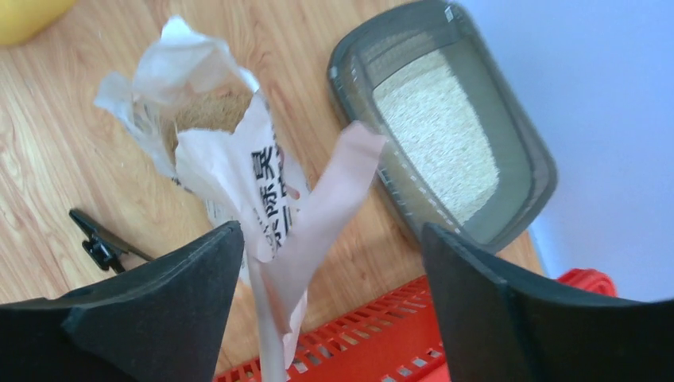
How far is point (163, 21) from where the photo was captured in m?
0.397

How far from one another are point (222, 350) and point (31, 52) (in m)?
0.377

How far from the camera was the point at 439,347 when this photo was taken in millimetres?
290

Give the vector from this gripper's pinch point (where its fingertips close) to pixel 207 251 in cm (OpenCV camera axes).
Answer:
(-3.4, 0.2, -4.1)

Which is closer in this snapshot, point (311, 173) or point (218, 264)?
point (218, 264)

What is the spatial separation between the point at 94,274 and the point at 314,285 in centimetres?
24.8

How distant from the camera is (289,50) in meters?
0.460

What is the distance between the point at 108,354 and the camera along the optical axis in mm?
63

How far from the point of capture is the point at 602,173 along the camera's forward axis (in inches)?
20.22

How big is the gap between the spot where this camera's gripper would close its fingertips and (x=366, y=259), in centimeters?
35.2

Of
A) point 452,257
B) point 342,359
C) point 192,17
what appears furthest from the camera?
point 192,17

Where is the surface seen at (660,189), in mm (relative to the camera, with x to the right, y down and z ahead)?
(445, 0, 461)

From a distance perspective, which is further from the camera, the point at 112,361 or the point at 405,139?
the point at 405,139

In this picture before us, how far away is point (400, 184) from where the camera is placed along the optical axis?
16.76 inches

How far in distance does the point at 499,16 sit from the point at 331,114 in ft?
1.067

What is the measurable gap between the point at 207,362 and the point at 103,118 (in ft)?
1.167

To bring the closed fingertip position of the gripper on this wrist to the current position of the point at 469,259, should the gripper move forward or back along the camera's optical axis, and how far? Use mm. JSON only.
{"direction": "back", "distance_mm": 50}

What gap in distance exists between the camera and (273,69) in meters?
0.449

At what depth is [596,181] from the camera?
0.526m

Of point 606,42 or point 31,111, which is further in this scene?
point 606,42

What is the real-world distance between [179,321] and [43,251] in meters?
0.352

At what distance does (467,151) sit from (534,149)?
0.096m

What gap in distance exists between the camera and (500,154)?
57.8cm

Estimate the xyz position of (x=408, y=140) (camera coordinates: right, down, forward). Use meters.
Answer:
(0.113, -0.073, 0.517)

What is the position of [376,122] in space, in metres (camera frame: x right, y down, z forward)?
(0.051, -0.079, 0.407)

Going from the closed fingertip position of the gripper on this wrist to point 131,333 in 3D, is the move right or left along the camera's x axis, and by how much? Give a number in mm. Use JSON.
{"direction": "left", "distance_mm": 35}

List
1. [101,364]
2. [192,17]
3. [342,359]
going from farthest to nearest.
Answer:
[192,17] → [342,359] → [101,364]
